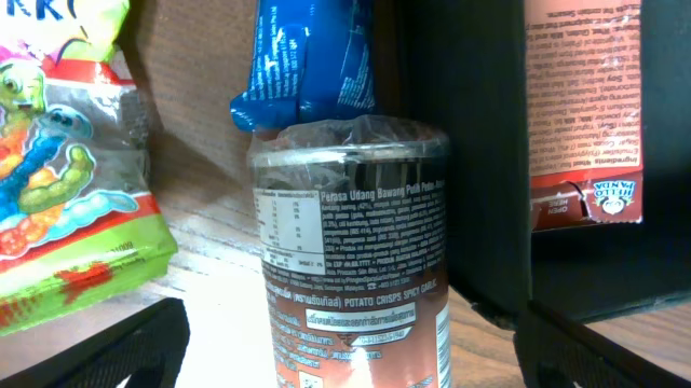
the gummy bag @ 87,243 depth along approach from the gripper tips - 16 millimeters.
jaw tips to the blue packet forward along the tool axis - 63 millimeters.
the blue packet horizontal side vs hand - Left.
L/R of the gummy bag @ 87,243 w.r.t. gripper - Left.
